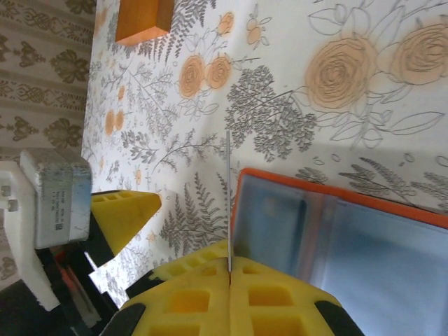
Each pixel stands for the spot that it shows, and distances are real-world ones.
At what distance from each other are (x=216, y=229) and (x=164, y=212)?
0.082 m

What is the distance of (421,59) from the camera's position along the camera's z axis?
12.2 cm

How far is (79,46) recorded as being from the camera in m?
0.570

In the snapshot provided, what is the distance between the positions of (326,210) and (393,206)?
32mm

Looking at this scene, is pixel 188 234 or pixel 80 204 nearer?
pixel 80 204

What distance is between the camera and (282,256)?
0.161 meters

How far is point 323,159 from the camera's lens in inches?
6.09

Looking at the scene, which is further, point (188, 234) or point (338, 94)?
point (188, 234)

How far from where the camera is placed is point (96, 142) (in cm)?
46.2

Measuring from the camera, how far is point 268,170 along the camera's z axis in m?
0.184

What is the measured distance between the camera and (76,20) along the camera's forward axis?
0.559m

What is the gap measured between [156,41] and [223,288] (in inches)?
12.44

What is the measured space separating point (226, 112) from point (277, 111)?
2.02 inches

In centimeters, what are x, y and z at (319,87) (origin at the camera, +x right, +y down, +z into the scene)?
(5.4, -4.7, 15.9)

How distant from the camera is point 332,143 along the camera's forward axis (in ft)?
0.494

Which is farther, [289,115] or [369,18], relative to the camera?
[289,115]

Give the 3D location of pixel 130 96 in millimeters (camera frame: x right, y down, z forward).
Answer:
(-128, -95, 364)

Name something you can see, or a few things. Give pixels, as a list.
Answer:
- thin credit card (228, 189)
